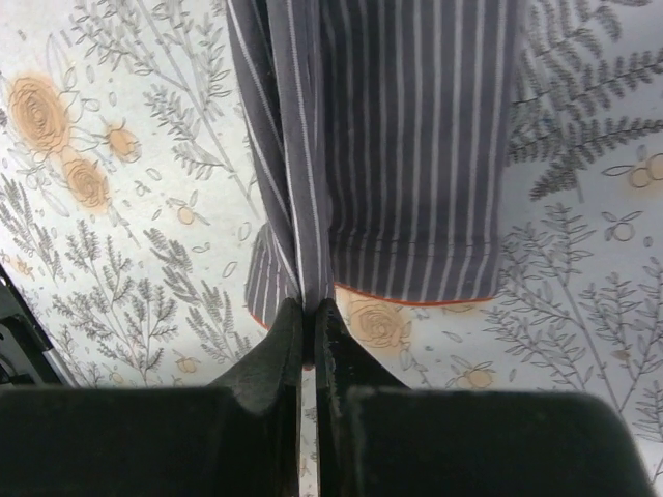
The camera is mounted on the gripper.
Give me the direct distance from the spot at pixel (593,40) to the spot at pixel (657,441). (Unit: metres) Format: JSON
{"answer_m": 0.161}
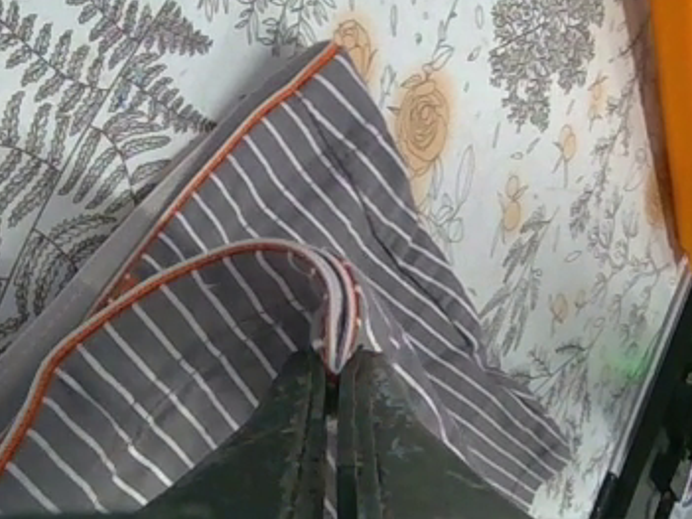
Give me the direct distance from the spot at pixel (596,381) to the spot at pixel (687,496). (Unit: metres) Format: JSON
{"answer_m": 0.174}
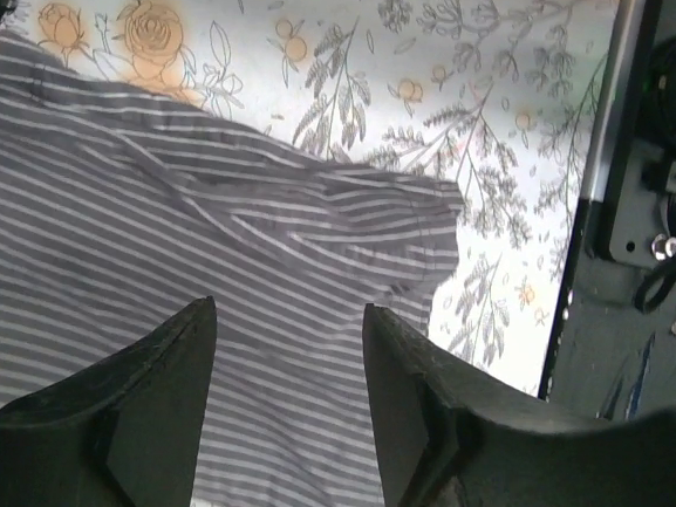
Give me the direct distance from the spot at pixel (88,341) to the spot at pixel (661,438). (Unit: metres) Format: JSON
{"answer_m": 0.237}
